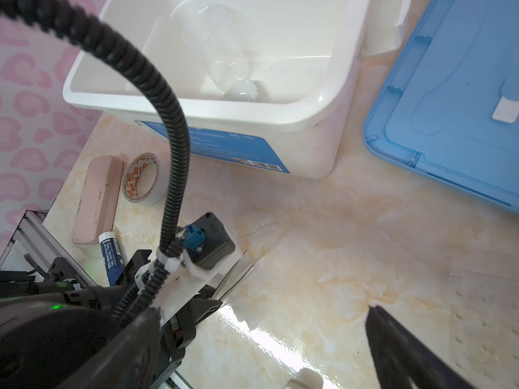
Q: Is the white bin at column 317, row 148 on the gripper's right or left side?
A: Right
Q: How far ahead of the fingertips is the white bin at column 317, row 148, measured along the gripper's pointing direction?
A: 13.4 cm
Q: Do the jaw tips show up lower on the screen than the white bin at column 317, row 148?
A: Yes
